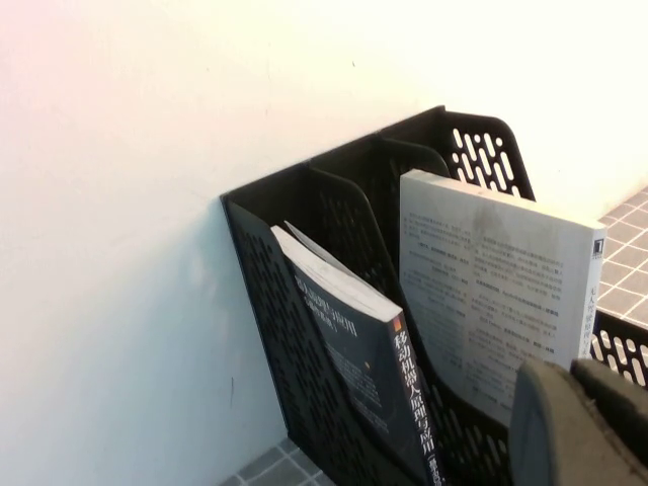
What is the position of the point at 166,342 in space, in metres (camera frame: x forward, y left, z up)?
(0.513, 0.129, -0.077)

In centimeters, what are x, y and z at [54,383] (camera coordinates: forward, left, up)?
(46.2, 19.9, -9.9)

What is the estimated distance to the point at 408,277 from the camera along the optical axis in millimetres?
605

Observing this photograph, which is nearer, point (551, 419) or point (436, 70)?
point (551, 419)

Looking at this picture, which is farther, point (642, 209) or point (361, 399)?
point (642, 209)

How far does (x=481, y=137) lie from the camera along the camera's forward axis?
0.599 metres

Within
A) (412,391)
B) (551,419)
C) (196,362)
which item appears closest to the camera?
(551,419)

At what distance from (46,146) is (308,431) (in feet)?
1.122

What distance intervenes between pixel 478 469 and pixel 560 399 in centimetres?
46.4

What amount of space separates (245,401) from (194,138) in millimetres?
256

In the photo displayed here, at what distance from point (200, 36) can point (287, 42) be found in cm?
7.7

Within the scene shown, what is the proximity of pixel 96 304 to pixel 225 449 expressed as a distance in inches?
8.09

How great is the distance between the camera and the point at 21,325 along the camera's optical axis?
0.436 metres

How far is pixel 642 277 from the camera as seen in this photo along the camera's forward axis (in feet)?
2.602

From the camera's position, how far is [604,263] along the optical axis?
2.754ft

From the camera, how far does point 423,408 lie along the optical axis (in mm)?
396

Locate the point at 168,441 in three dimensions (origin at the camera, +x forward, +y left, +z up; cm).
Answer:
(54.0, 13.3, -16.7)

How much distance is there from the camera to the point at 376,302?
14.70 inches

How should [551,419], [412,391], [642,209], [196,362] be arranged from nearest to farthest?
[551,419]
[412,391]
[196,362]
[642,209]

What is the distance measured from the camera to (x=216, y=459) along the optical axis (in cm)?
58.1

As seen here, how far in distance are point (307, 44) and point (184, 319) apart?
0.256 meters

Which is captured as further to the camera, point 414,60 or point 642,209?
point 642,209

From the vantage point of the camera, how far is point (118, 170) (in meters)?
0.452
